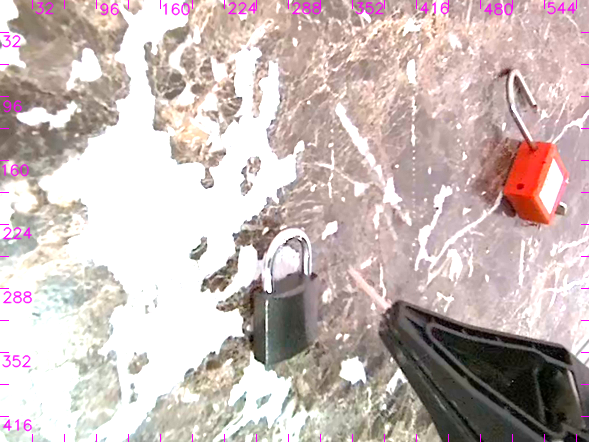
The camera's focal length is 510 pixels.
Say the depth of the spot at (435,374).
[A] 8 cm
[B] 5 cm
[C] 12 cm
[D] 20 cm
D
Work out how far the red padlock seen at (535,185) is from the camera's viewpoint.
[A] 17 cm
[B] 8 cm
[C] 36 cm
C
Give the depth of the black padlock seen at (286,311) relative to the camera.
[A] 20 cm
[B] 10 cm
A
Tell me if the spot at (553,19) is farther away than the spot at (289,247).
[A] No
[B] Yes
B
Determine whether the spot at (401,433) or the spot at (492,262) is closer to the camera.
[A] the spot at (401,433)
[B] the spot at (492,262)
A
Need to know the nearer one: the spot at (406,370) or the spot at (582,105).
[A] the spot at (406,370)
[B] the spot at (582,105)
A
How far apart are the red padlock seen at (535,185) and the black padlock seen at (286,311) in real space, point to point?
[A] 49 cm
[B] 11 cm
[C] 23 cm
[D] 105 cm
C
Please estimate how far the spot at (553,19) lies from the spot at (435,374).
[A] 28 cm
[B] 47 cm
A
